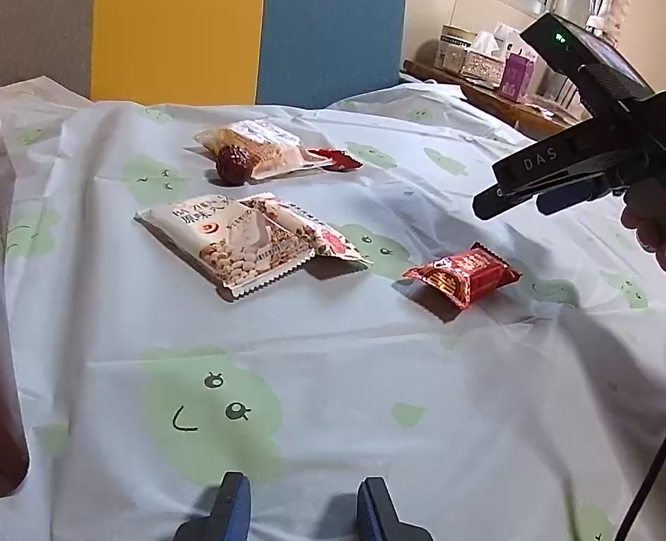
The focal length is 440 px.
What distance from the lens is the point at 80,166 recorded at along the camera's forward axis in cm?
27.9

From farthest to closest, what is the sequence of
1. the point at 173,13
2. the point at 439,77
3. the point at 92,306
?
the point at 439,77 → the point at 173,13 → the point at 92,306

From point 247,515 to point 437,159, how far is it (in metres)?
0.419

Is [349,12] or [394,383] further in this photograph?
[349,12]

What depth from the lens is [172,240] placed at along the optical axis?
0.208 meters

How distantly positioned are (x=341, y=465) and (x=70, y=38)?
1.009 meters

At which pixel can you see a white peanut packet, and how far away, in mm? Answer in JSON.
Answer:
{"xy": [228, 242], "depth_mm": 200}

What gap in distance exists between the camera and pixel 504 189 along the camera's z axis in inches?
9.17

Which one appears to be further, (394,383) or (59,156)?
(59,156)

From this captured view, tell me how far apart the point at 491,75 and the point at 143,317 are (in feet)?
4.279

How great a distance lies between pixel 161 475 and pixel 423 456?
87 mm

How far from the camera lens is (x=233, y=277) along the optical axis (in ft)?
0.614

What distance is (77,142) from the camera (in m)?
0.308

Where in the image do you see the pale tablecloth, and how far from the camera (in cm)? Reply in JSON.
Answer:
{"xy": [376, 390], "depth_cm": 15.8}

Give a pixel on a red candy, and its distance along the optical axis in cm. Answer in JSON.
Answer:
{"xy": [461, 276], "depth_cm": 21.8}

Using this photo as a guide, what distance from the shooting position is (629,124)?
0.172 metres

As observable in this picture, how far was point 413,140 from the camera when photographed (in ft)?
1.606

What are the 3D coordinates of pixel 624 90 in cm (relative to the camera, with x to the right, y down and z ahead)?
(14.9, -10.4, 17.5)

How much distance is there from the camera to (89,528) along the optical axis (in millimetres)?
91

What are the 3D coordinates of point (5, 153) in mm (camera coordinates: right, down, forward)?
(-214, -95, 225)
